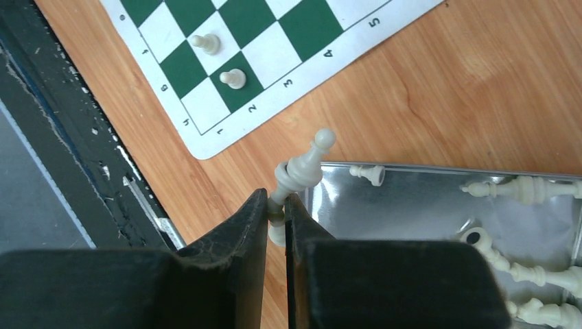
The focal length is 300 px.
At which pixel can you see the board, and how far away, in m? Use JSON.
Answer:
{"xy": [226, 41], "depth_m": 0.237}

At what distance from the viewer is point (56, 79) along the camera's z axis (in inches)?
12.24

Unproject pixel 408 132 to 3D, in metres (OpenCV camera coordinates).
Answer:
(0.086, -0.022, 0.210)

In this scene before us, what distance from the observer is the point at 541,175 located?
0.180 meters

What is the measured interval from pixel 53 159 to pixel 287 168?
345 mm

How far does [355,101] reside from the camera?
21.7 cm

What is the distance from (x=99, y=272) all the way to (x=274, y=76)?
0.702ft

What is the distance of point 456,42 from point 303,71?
10.3 centimetres

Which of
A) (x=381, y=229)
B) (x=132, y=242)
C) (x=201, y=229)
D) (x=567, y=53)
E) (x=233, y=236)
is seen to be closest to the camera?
(x=233, y=236)

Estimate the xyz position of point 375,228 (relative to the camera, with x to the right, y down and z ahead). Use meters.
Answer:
(0.069, 0.052, 0.232)

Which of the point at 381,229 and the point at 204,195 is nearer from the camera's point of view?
the point at 381,229

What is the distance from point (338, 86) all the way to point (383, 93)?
32 mm

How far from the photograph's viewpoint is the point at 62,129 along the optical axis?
12.74 inches

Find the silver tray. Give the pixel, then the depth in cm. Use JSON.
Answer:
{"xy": [412, 205], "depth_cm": 21.9}

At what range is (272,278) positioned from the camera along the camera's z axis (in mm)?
279

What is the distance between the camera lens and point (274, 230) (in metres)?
0.150

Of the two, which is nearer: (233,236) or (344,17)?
(233,236)

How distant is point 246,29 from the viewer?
229 millimetres

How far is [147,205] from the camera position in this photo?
31.0cm
